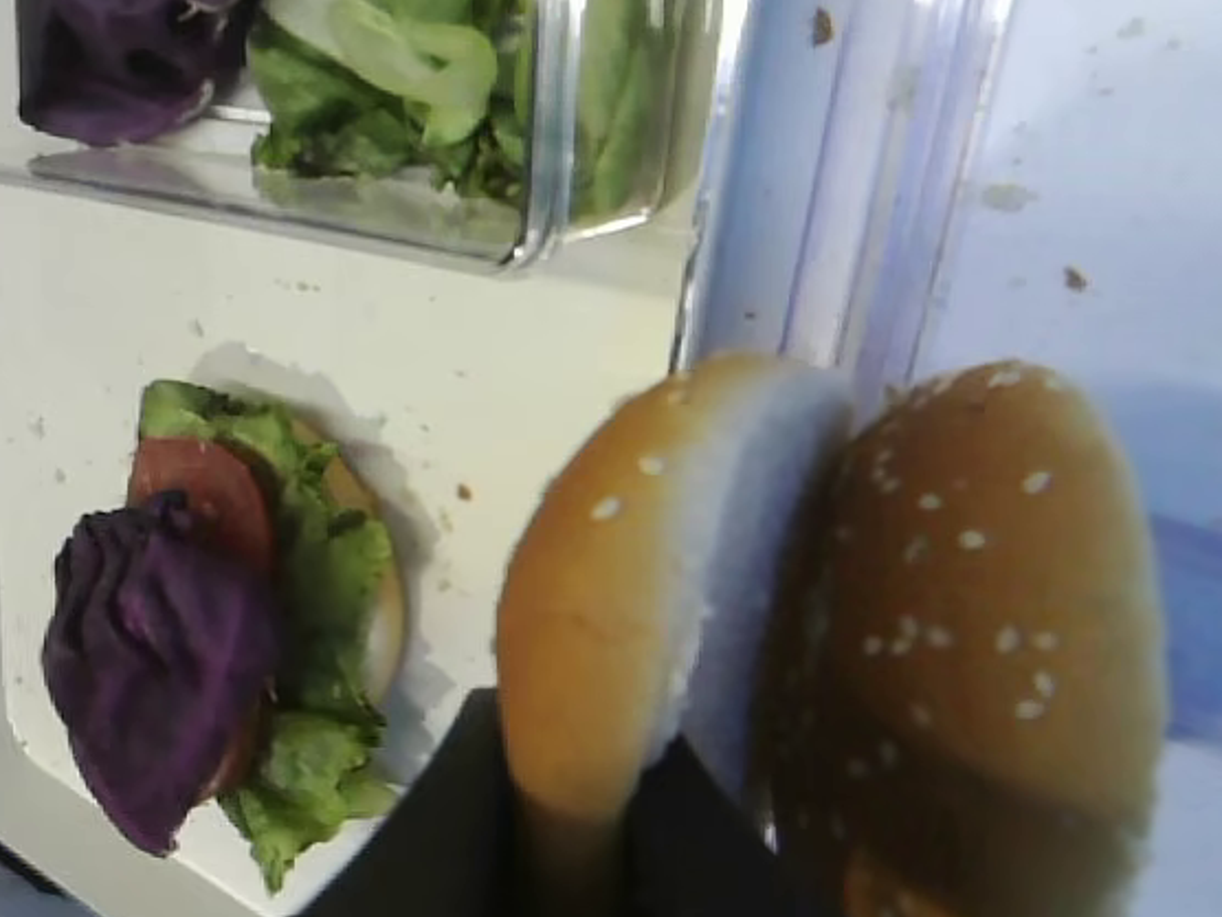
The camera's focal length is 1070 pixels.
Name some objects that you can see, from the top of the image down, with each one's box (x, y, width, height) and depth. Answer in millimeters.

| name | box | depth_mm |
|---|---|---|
| green lettuce | [138, 380, 255, 511] | 250 |
| red tomato slice | [127, 438, 148, 136] | 245 |
| purple cabbage leaf | [42, 493, 237, 362] | 228 |

